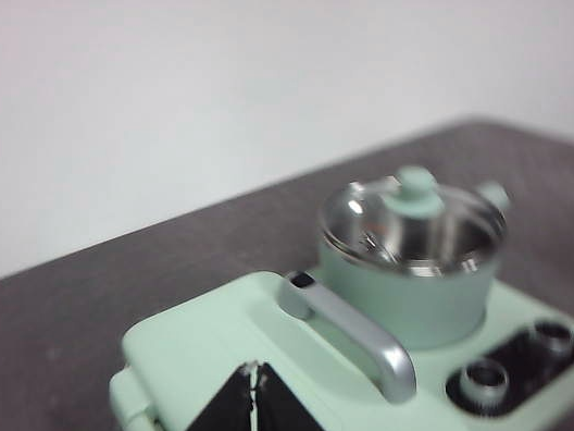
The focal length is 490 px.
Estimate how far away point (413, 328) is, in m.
0.414
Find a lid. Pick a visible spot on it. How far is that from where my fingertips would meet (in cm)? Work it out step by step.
Where the fingertips would meet: pixel (257, 380), depth ≈ 12.3 cm
Lid: pixel (406, 223), depth ≈ 43.0 cm
Forward = object depth − fingertip depth = 43.0 − 12.3 = 30.7 cm
Right of the fingertips ≈ 13.1 cm
Down from the fingertips ≈ -6.3 cm
Total distance = √(forward² + right² + down²) = √(30.7² + 13.1² + (-6.3)²) = 34.0 cm
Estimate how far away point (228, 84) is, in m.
0.735
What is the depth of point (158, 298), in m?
0.612
